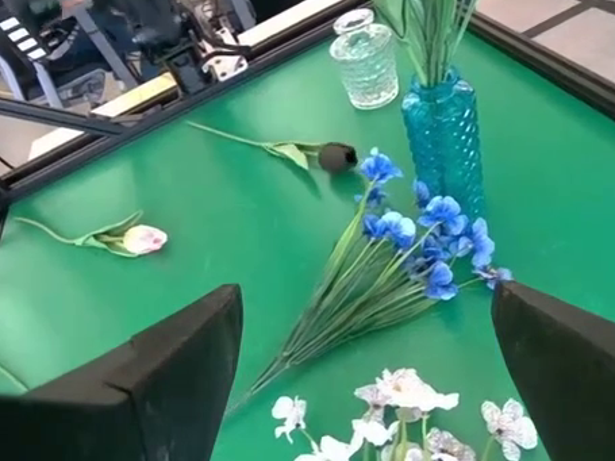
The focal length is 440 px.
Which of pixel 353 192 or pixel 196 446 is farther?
pixel 353 192

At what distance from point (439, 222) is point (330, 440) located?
0.182 metres

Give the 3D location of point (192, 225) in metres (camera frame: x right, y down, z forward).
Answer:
(-0.135, -0.006, 0.523)

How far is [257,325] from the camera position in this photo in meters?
0.399

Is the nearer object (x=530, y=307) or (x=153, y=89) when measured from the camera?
(x=530, y=307)

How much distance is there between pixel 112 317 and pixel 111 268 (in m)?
0.076

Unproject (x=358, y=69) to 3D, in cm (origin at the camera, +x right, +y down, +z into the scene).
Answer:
(5.9, -18.5, 50.2)

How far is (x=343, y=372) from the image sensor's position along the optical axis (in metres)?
0.339

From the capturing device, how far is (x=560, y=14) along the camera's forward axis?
1.994 m

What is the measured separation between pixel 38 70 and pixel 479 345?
239.4 cm

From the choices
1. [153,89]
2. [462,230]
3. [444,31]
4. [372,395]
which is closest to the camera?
[444,31]

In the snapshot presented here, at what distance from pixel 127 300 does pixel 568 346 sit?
0.475 meters

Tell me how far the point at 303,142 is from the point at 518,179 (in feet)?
0.846

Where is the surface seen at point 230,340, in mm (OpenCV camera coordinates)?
(-17, 24, 95)

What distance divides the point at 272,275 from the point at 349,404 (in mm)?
152

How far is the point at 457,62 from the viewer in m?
0.541

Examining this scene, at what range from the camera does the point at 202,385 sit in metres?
0.080

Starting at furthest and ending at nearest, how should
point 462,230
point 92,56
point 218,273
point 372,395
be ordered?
point 92,56
point 218,273
point 462,230
point 372,395

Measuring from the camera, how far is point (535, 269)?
13.24 inches

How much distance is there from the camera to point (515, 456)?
26.5cm

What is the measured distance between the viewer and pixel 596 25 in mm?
1853

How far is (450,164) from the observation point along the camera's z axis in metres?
0.334

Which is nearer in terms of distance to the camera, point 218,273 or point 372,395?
point 372,395
